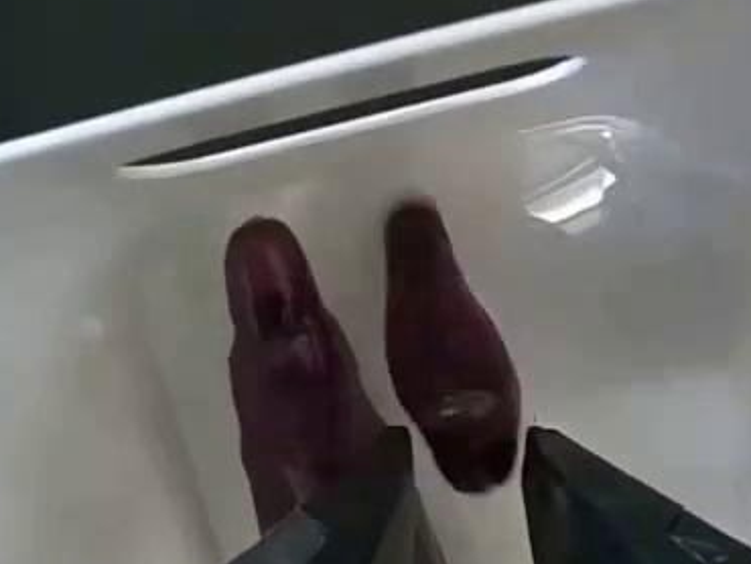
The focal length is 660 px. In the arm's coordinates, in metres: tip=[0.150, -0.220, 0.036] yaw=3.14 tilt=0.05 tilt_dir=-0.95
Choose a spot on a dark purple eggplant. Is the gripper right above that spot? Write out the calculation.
Dark purple eggplant: pixel (447, 351)
Where the gripper would land: (468, 437)
Error right in the picture ≈ -0.004 m
Error up in the picture ≈ 0.013 m
Picture right, in the arm's axes = (cos(yaw), sin(yaw)) = (cos(3.14), sin(3.14)) = (-1.000, 0.002)
Picture up, in the arm's axes = (-sin(yaw), cos(yaw)) = (-0.002, -1.000)
Move = error right · picture right + error up · picture up = -0.004 · (-1.000, 0.002) + 0.013 · (-0.002, -1.000) = (0.004, -0.013) m
New position = tip + move = (0.150, -0.220) + (0.004, -0.013) = (0.154, -0.233) m
Length of the move = √(0.004² + (-0.013)²) = 0.014 m
Lined up (within 0.02 m)? 0.014 < 0.02, so yes
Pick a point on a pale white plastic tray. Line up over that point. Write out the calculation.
Pale white plastic tray: pixel (725, 191)
Where the gripper would land: (468, 437)
Error right in the picture ≈ 0.060 m
Error up in the picture ≈ 0.038 m
Picture right, in the arm's axes = (cos(yaw), sin(yaw)) = (cos(3.14), sin(3.14)) = (-1.000, 0.002)
Picture up, in the arm's axes = (-sin(yaw), cos(yaw)) = (-0.002, -1.000)
Move = error right · picture right + error up · picture up = 0.060 · (-1.000, 0.002) + 0.038 · (-0.002, -1.000) = (-0.060, -0.038) m
New position = tip + move = (0.150, -0.220) + (-0.060, -0.038) = (0.090, -0.258) m
Length of the move = √((-0.060)² + (-0.038)²) = 0.071 m
Already lined up (within 0.02 m)? 0.071 ≥ 0.02, so no
